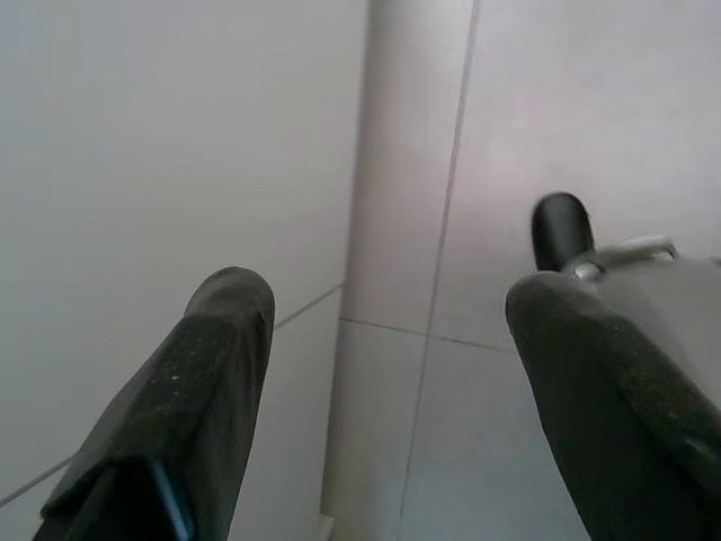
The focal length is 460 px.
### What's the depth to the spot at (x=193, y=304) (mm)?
Around 83 mm.

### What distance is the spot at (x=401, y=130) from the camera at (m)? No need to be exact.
It's about 0.63 m away.

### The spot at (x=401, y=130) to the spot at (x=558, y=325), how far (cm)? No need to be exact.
My estimate is 58 cm.

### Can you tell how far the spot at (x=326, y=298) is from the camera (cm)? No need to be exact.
About 63 cm.

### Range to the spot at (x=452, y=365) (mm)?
The spot at (x=452, y=365) sits about 676 mm away.

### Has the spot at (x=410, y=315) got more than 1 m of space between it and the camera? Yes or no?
No.

